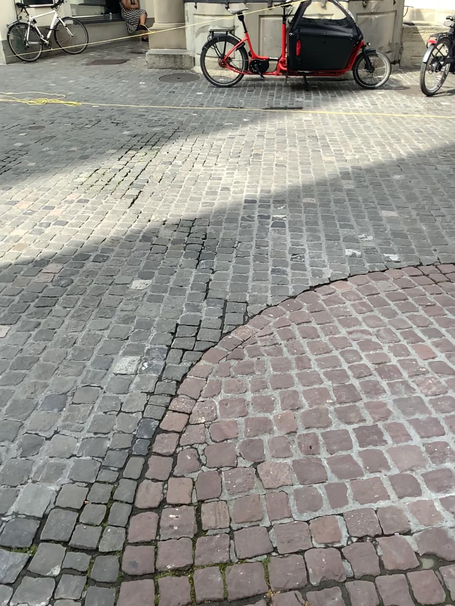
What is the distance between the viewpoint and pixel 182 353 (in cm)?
228

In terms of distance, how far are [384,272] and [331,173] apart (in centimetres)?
168

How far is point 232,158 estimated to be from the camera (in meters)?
4.64

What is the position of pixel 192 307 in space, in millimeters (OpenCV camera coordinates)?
(-178, 58, 2590)

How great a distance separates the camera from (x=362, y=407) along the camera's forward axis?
6.35 ft

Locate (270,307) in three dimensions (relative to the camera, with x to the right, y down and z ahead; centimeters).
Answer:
(22, 6, 258)

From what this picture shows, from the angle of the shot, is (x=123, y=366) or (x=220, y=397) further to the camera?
(x=123, y=366)

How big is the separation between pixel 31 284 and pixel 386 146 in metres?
3.70

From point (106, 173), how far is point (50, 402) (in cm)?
282

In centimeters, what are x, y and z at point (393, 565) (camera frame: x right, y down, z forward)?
(47, 76, 141)

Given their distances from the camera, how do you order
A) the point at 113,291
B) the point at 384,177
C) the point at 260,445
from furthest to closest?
1. the point at 384,177
2. the point at 113,291
3. the point at 260,445

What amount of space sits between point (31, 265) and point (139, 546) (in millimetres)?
1984

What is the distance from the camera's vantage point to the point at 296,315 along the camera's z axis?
99.1 inches

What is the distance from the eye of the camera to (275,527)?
153 cm

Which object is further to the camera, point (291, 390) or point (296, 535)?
point (291, 390)

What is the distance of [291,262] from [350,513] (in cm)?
168

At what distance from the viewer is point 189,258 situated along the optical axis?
3049mm

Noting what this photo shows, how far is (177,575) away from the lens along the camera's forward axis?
1.42 meters

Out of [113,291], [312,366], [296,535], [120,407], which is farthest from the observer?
[113,291]

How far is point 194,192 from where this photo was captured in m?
3.95

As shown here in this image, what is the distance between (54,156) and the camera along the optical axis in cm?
479

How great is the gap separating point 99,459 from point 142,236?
5.95ft

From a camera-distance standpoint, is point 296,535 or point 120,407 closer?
point 296,535
